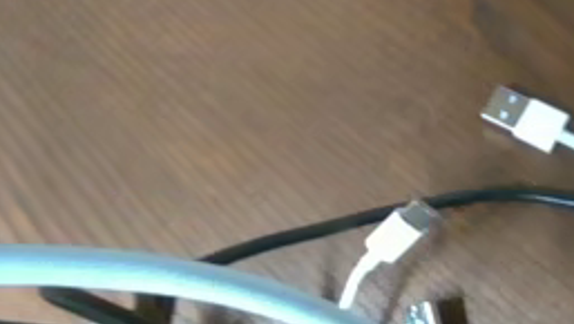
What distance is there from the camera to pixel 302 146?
27.0 centimetres

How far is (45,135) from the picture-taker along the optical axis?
32.3 cm

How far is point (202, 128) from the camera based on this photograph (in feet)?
0.953

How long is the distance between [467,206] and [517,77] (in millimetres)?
47

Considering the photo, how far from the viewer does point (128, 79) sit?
31.3 centimetres

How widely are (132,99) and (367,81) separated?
102 mm

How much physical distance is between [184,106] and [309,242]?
0.081 m

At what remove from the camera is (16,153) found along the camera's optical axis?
327 millimetres

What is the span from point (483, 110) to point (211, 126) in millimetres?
106

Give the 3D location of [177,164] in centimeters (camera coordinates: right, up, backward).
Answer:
(-4.2, -0.2, -29.0)

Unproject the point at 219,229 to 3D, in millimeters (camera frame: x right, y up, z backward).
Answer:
(-24, -26, -274)

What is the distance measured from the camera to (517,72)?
0.800 ft

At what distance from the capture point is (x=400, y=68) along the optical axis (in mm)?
262

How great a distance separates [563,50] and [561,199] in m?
0.052

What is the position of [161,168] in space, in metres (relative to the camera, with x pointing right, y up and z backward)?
(-0.048, -0.003, -0.293)

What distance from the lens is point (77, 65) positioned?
1.071 ft

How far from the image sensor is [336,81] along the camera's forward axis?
272mm
